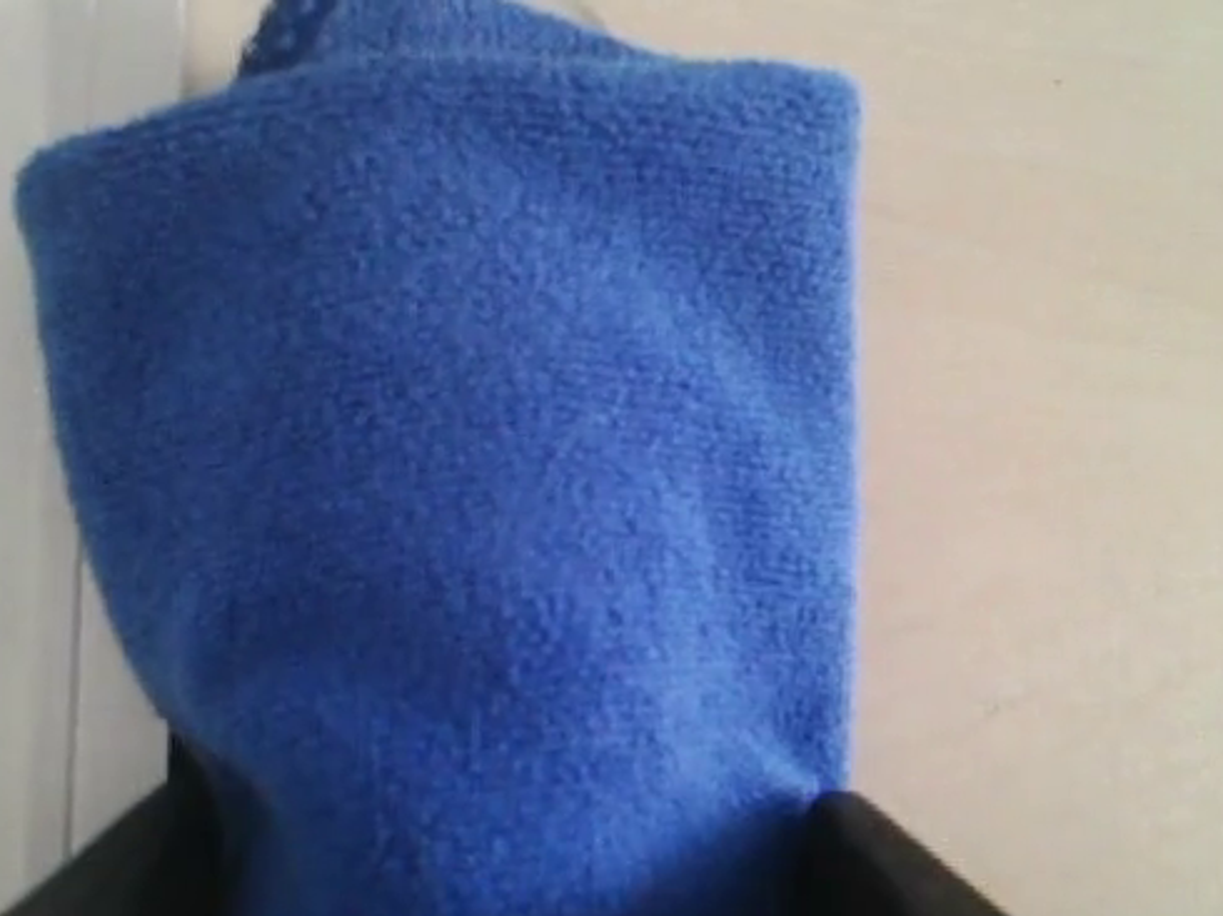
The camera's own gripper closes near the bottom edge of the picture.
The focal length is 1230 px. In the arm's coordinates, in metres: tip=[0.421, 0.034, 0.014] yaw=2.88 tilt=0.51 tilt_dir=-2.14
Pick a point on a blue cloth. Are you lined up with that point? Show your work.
Blue cloth: at (455, 425)
Going straight down, the gripper lands at: (517, 873)
Gap right in the image ≈ -0.010 m
Gap up in the image ≈ 0.040 m
Image right, in the arm's axes = (cos(yaw), sin(yaw)) = (cos(2.88), sin(2.88)) = (-0.966, 0.259)
Image up, in the arm's axes = (-sin(yaw), cos(yaw)) = (-0.259, -0.966)
Move = gap right · image right + gap up · image up = -0.010 · (-0.966, 0.259) + 0.040 · (-0.259, -0.966) = (-0.001, -0.041) m
Goal = tip + move = (0.421, 0.034) + (-0.001, -0.041) = (0.420, -0.007) m
Distance to move = √((-0.001)² + (-0.041)²) = 0.041 m
Lined up (within 0.02 m)? 0.041 ≥ 0.02, so no
